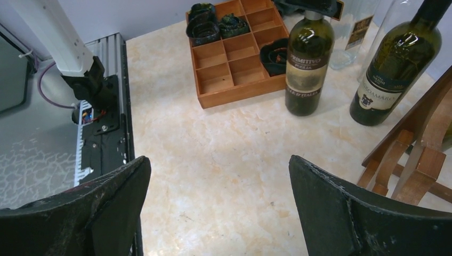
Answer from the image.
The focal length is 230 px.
The straight-line distance between the gripper tips and the bottle at (410, 45) is thirty-four centimetres.
